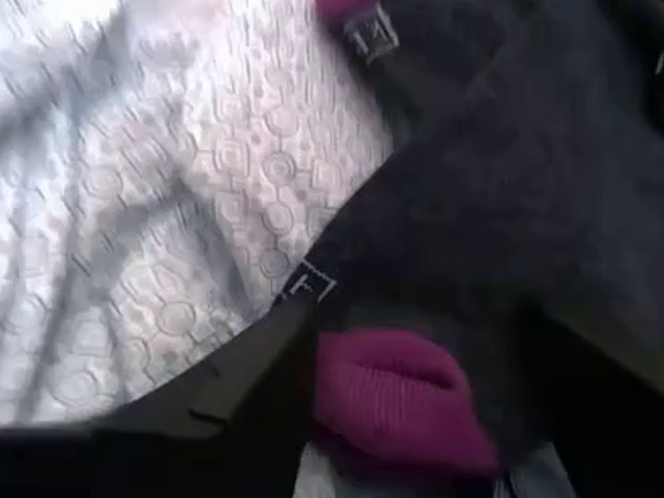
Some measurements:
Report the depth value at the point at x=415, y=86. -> About 11.2 cm
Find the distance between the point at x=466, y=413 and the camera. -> About 9.1 cm
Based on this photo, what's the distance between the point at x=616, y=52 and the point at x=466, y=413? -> About 9.1 cm
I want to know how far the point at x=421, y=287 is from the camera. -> About 9.7 cm
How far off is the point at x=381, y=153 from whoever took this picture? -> About 11.5 cm
